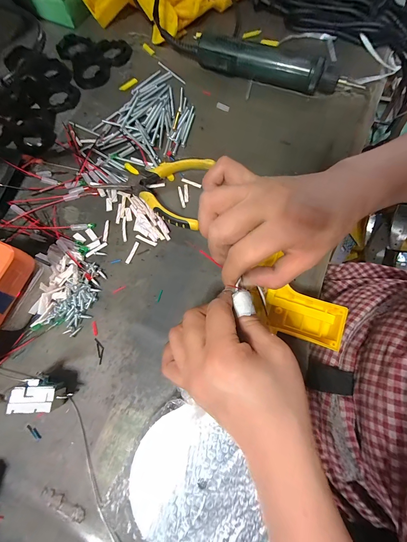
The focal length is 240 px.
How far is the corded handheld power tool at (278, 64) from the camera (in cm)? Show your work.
Edges: (168, 42), (365, 87)
True size parallel to the image plane ≈ 29.8 cm
Size in pixels = √((365 - 168)² + (87 - 42)²) = 202 px
Distance from the camera = focal length × true size / size in pixels = 240 × 29.8 / 202 = 35.4 cm
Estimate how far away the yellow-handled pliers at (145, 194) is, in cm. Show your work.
Edges: (90, 186), (214, 162)
True size parallel to the image plane ≈ 16.0 cm
Size in pixels = √((214 - 90)² + (186 - 162)²) = 126 px
Distance from the camera = focal length × true size / size in pixels = 240 × 16.0 / 126 = 30.5 cm
